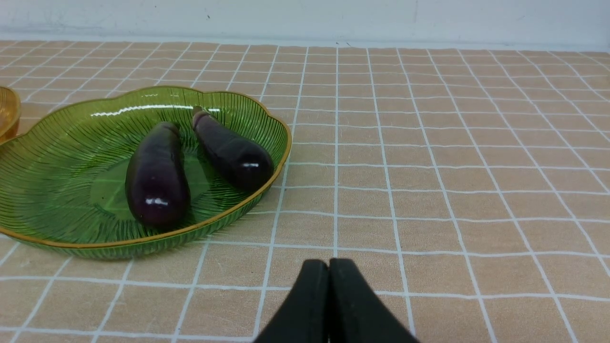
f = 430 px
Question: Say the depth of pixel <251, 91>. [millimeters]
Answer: 577

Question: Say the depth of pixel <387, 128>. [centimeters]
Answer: 48.7

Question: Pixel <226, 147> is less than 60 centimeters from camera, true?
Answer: yep

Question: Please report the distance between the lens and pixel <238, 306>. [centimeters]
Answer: 28.5

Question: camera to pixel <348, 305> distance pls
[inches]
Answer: 3.5

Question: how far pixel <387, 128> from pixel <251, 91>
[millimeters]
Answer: 199

